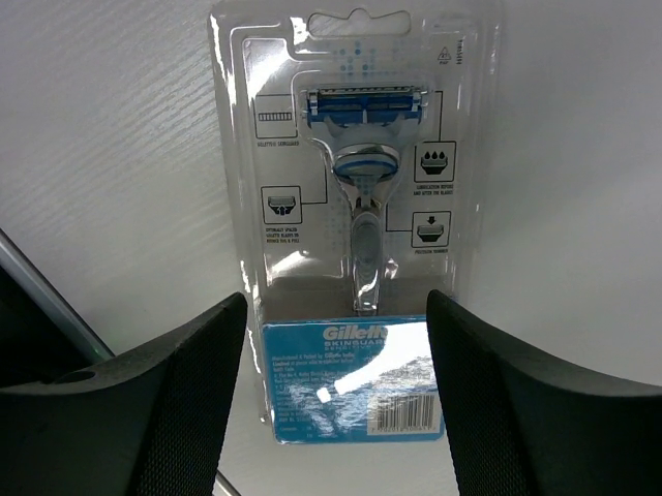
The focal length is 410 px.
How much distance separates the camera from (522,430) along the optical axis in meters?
0.071

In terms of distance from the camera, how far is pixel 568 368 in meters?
0.080

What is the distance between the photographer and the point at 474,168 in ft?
0.535

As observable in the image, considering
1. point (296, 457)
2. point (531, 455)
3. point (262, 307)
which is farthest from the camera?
point (296, 457)

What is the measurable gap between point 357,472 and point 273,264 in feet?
0.453

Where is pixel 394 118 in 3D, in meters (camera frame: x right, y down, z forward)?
(0.021, -0.047, 0.146)

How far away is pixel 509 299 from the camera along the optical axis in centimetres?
18.7

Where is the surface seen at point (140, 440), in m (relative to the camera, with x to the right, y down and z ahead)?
(-0.034, 0.033, 0.070)

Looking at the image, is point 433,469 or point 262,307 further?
point 433,469

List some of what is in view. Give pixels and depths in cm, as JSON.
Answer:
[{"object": "blister pack", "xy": [352, 238], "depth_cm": 15.8}]

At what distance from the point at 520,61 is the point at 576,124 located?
0.034 metres

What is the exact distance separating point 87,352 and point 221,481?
107 mm

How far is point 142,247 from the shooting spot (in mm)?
177

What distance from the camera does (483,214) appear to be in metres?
0.171

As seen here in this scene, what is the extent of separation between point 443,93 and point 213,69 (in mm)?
86

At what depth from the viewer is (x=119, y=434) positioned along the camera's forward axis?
64 mm

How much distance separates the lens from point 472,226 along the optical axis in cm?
17.3

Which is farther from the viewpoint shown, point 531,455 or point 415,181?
point 415,181
